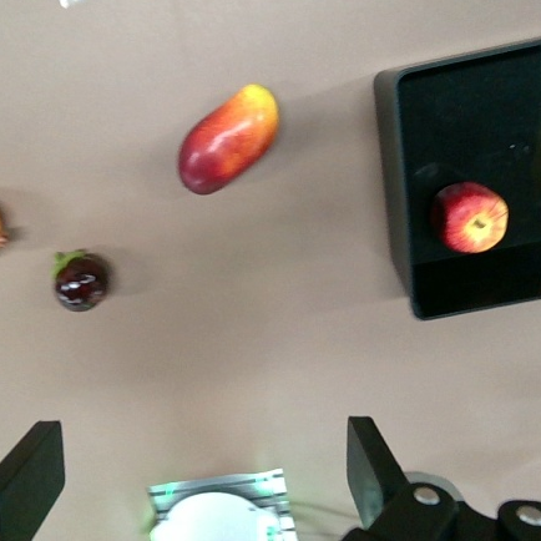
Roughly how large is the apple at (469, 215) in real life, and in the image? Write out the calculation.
Real size: about 7.2 cm
Edge pixels: (469, 182), (469, 253)
Apparent size = 253 - 182 = 71 px
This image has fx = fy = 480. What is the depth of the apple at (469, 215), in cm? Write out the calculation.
Depth = focal length * real size / apparent size = 480 * 7.2 / 71 = 48.7 cm
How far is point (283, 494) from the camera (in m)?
0.715
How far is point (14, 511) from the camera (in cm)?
11.7
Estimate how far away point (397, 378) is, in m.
0.632
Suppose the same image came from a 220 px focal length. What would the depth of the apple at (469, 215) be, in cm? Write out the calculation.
Depth = focal length * real size / apparent size = 220 * 7.2 / 71 = 22.3 cm
